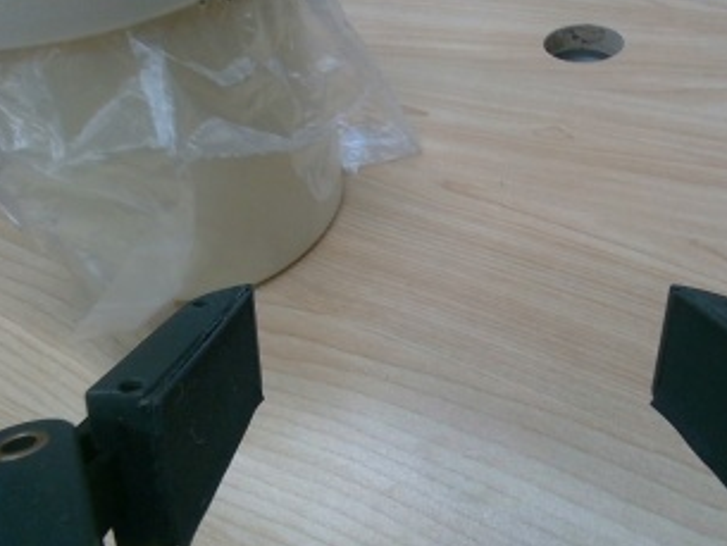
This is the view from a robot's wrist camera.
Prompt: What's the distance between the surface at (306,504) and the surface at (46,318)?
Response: About 161 millimetres.

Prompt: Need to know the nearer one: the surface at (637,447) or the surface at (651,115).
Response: The surface at (637,447).

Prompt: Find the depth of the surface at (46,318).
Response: About 254 millimetres.

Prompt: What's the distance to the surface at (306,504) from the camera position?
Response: About 173 millimetres.

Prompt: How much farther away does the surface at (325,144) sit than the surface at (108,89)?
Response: About 48 millimetres.

